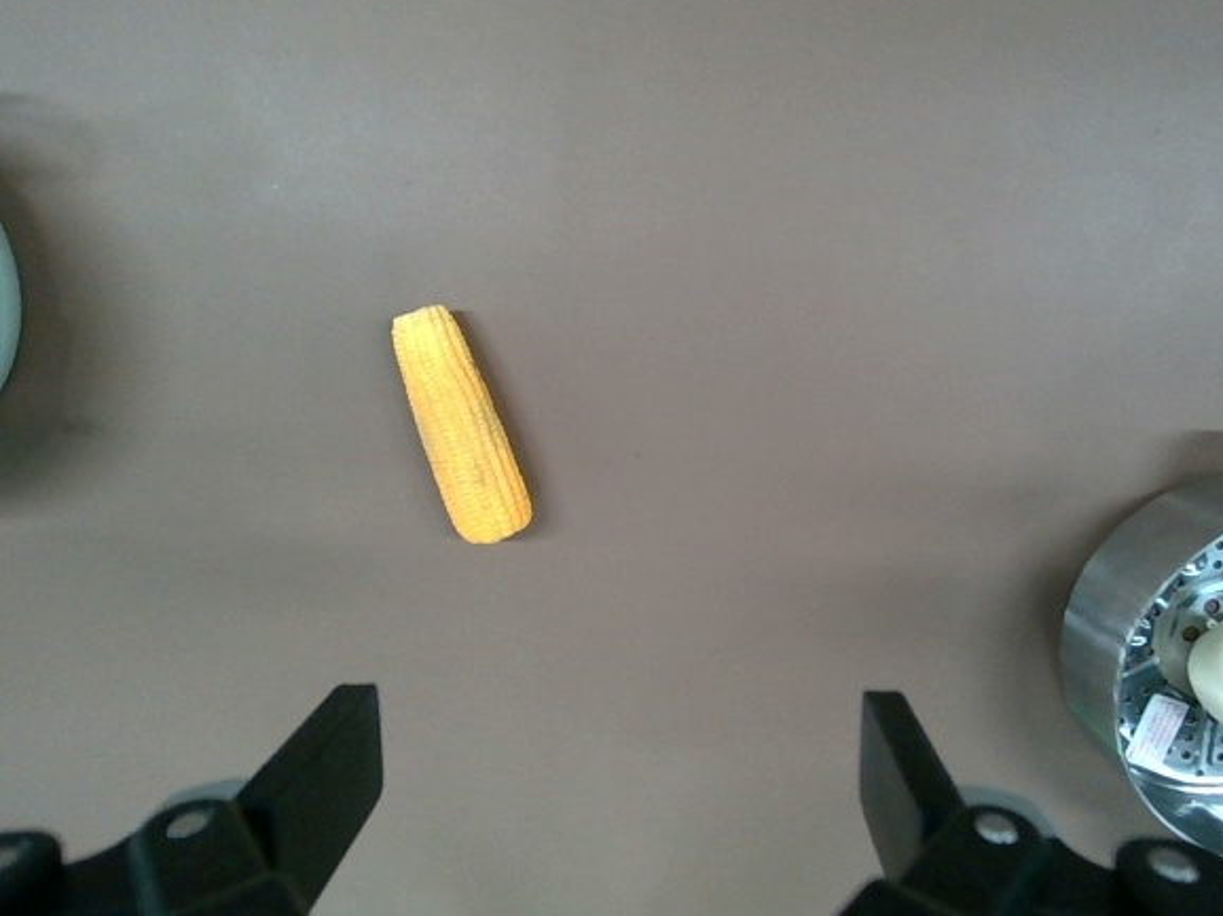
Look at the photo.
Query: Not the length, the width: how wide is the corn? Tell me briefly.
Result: Approximately 46 mm.
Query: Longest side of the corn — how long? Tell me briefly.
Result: I'd say 149 mm.
